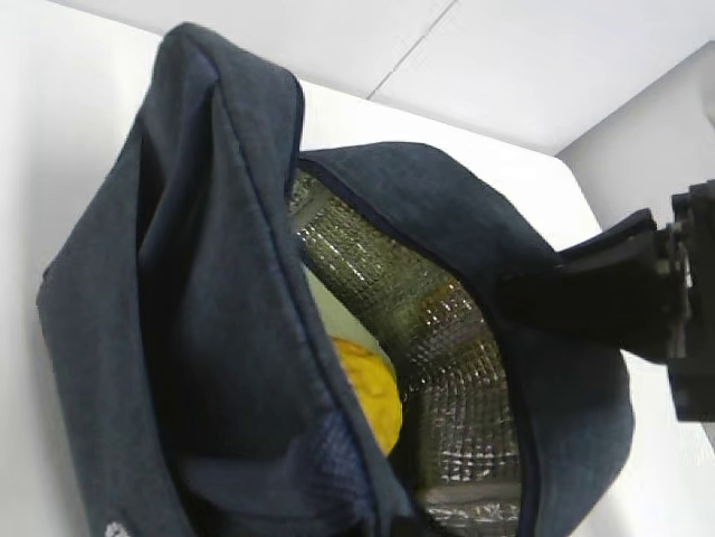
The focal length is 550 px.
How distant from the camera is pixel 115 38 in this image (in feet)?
1.367

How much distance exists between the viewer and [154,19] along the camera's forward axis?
443 millimetres

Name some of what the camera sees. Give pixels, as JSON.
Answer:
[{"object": "pear", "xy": [369, 386]}]

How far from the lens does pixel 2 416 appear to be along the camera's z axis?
254 millimetres

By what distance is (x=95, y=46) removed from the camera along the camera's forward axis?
400mm

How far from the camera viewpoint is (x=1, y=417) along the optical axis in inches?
9.98

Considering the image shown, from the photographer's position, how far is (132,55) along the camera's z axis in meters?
0.421
